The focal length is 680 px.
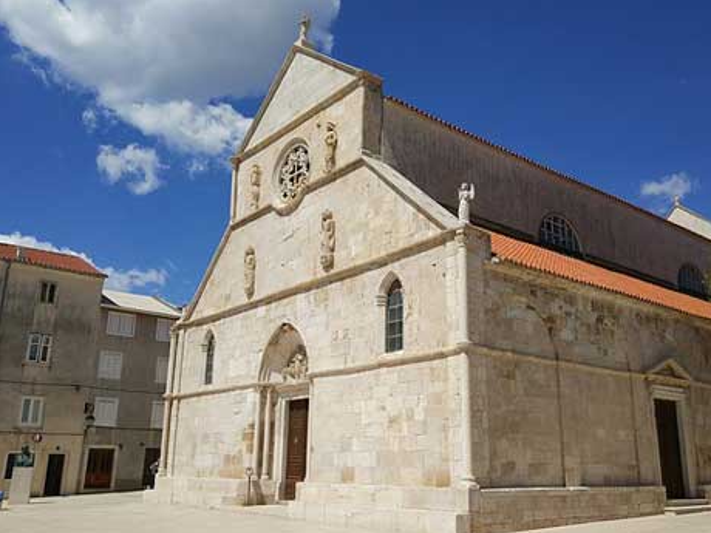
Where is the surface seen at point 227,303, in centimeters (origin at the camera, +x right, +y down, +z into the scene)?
(-416, 121, 2240)

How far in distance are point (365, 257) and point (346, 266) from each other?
2.19 feet

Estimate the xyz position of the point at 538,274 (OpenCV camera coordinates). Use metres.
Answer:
(4.05, 0.17, 14.83)

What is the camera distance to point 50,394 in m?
31.6

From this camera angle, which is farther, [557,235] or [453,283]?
[557,235]

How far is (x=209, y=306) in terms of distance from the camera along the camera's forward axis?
76.7ft

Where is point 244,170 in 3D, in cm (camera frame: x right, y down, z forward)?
(-381, -332, 2370)

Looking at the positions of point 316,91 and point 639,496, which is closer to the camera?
point 639,496

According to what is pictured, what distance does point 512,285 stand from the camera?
1458 centimetres

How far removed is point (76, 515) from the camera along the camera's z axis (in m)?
18.3

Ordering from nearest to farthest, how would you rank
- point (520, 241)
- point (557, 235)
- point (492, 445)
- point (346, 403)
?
1. point (492, 445)
2. point (346, 403)
3. point (520, 241)
4. point (557, 235)

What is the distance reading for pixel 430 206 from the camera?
15.1 metres

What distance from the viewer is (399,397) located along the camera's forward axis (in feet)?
48.0

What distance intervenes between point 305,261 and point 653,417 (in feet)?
32.9

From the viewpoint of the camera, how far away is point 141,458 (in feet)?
112

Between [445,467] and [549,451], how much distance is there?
2.62m

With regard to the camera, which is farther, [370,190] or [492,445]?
[370,190]

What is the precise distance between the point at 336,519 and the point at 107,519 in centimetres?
587

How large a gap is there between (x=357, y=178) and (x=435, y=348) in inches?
220

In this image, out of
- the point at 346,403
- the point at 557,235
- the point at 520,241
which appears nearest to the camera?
the point at 346,403

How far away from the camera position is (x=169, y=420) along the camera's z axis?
2347 centimetres

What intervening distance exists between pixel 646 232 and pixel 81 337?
85.3ft

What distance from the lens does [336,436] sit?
16.1 m
